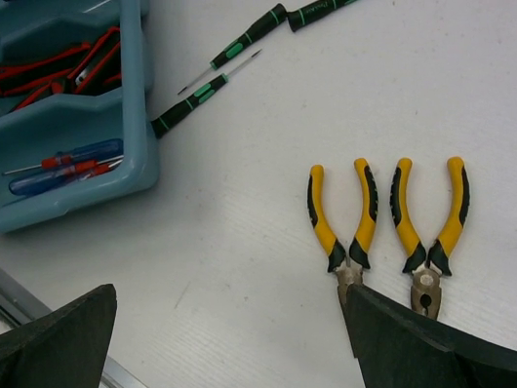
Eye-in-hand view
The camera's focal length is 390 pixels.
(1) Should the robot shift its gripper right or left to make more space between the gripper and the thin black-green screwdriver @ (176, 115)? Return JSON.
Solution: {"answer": "right"}
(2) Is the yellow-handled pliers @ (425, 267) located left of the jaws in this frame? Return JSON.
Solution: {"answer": false}
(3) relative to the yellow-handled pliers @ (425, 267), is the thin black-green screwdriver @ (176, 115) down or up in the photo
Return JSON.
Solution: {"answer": "up"}
